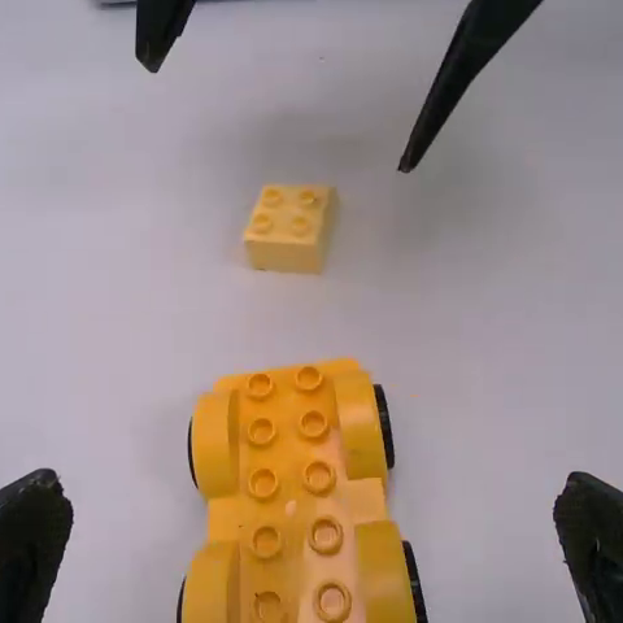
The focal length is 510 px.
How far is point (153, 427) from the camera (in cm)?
18.7
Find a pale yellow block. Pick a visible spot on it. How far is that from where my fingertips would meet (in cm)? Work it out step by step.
Where the fingertips would meet: pixel (309, 500), depth ≈ 9.5 cm
Pale yellow block: pixel (291, 221), depth ≈ 21.0 cm
Ahead = object depth - fingertip depth = 21.0 - 9.5 = 11.5 cm
Right of the fingertips ≈ -0.7 cm
Down from the fingertips ≈ -7.4 cm
Total distance = √(ahead² + right² + down²) = √(11.5² + (-0.7)² + (-7.4)²) = 13.7 cm
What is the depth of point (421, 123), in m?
0.167
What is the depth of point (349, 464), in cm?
14.4
